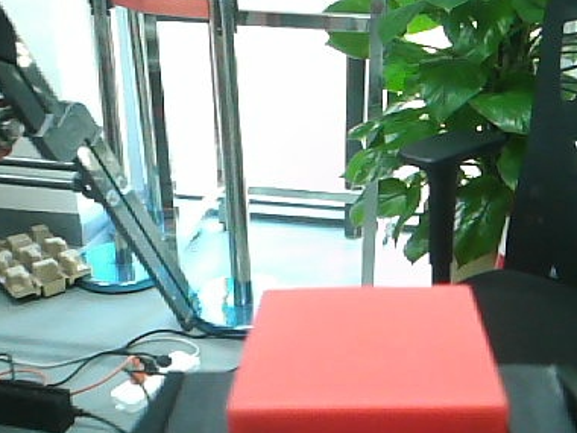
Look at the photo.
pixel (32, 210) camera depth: 2.49m
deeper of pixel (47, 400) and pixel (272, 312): pixel (47, 400)
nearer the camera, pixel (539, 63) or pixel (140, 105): pixel (539, 63)
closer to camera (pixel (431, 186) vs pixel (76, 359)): pixel (431, 186)
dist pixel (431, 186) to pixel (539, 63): 0.33m
